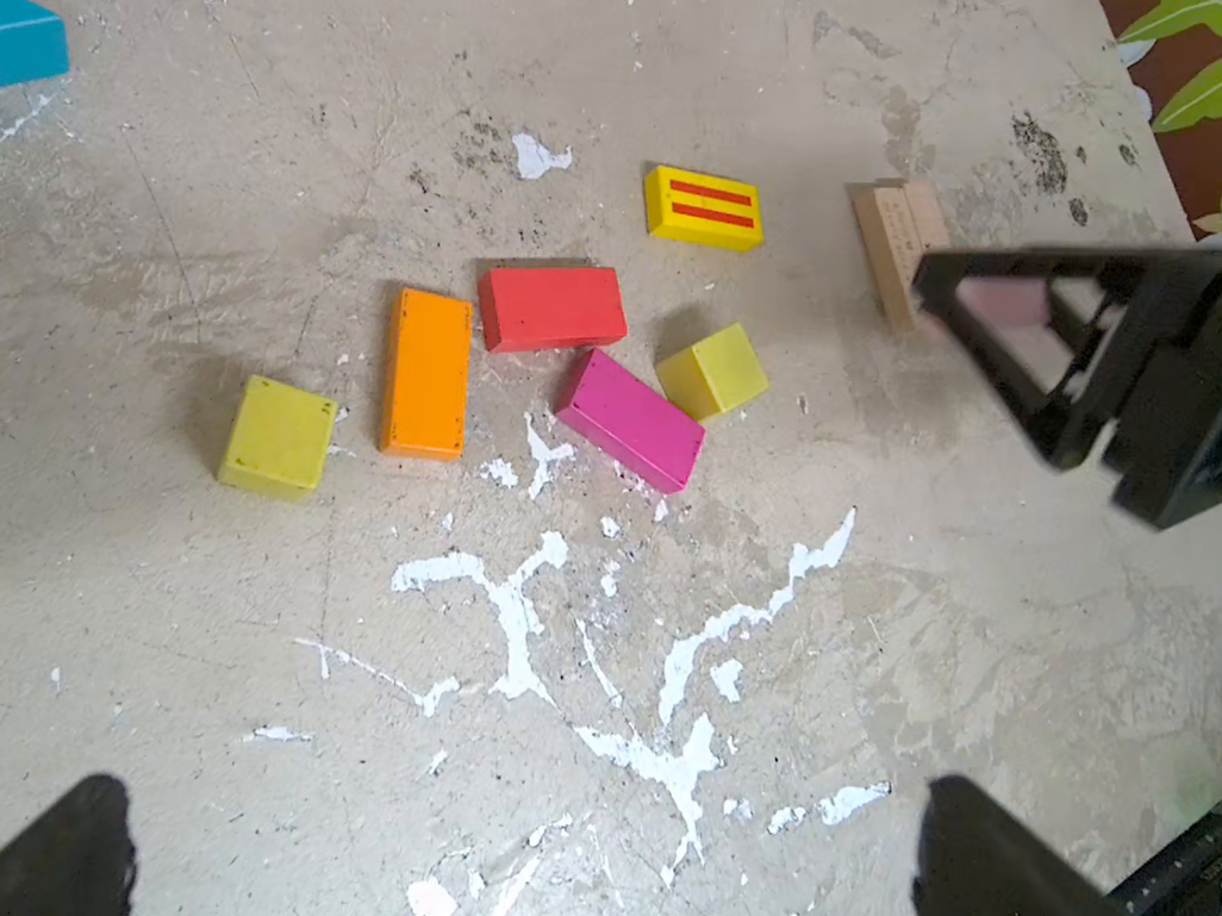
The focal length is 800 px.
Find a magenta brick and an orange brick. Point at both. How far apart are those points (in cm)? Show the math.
Magenta brick: pixel (619, 413), depth: about 32.8 cm
Orange brick: pixel (429, 359), depth: about 30.0 cm
Offset across the image: about 7.7 cm
Depth offset = 32.8 - 30.0 = 2.8 cm
Total distance = sqrt(offset across the image^2 + depth offset^2) = sqrt(7.7^2 + 2.8^2) = 8.2 cm
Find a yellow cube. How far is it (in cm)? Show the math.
Position in the image: (279, 443)
Edge pixels: (234, 427), (327, 457)
Size in the image = sqrt((327 - 234)^2 + (457 - 427)^2) = 98 px
Real size: about 3.0 cm
Distance from the camera = focal length * real size / size in the image = 800 * 3.0 / 98 = 24.5 cm
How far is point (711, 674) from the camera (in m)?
0.33
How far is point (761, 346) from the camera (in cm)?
39.0
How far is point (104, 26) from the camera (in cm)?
29.6
